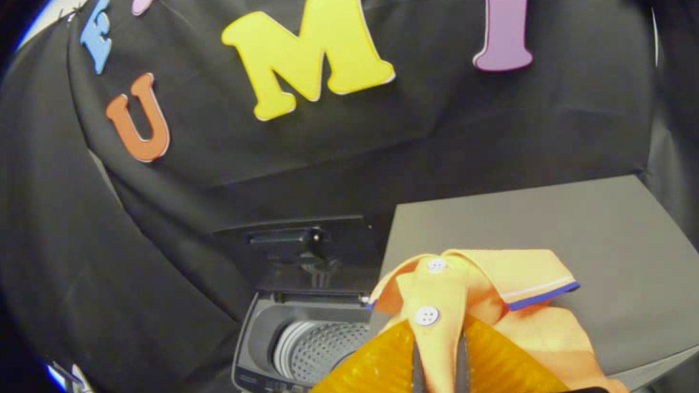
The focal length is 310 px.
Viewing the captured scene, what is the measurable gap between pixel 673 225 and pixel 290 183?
0.843 m

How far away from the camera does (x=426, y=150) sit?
2.378 ft

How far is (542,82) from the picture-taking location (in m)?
0.545

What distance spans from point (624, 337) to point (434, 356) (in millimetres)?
200

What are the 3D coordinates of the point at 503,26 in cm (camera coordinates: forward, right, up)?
(49.6, 29.3, 42.4)

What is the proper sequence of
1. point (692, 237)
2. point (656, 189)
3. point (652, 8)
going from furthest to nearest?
1. point (656, 189)
2. point (692, 237)
3. point (652, 8)

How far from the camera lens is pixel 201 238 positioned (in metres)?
1.098

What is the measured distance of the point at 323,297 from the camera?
611mm

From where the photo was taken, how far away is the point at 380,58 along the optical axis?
0.600 m

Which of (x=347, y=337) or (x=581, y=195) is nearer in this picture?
(x=581, y=195)

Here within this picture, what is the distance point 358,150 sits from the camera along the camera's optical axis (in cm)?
75.6

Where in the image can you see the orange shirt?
(481, 286)

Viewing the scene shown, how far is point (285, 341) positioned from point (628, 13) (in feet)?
3.834

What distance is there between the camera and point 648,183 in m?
0.484

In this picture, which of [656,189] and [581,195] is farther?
[656,189]

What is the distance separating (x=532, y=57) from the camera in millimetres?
522

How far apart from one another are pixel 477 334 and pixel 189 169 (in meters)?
0.999

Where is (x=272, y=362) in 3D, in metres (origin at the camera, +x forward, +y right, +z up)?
(0.584, -0.208, -0.418)
